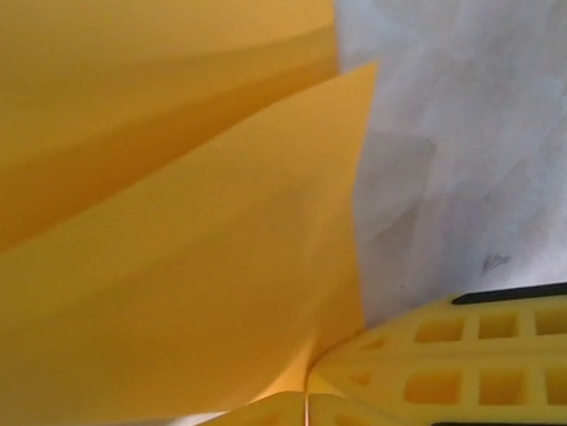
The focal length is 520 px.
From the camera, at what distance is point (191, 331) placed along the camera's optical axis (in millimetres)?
84

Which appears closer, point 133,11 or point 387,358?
point 133,11

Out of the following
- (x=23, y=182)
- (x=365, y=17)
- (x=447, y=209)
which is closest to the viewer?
(x=23, y=182)

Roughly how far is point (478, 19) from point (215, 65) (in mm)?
60

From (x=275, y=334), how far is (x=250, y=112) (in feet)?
0.140

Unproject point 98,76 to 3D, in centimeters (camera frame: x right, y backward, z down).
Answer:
(-2.2, -6.4, -1.6)

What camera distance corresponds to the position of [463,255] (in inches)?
5.33

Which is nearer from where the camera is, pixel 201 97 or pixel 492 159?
pixel 201 97

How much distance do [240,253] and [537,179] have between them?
0.101 m

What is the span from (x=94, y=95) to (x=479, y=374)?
7.4 centimetres

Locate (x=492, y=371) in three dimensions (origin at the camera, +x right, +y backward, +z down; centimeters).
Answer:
(3.6, -8.6, 2.7)

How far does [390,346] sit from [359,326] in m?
0.012

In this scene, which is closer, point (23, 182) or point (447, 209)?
point (23, 182)

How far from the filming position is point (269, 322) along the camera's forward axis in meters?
0.095

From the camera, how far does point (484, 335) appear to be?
4.07 inches

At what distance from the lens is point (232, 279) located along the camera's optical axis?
86mm

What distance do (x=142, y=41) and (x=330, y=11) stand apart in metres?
0.031

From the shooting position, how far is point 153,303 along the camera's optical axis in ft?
0.252

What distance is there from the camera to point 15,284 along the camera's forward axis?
0.204ft

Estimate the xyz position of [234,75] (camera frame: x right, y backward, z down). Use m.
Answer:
(-0.007, -0.075, -0.020)

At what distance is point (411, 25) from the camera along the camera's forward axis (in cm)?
9.2

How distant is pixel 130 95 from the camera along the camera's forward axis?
67mm

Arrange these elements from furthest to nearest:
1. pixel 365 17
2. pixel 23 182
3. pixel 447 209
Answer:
pixel 447 209 > pixel 365 17 > pixel 23 182
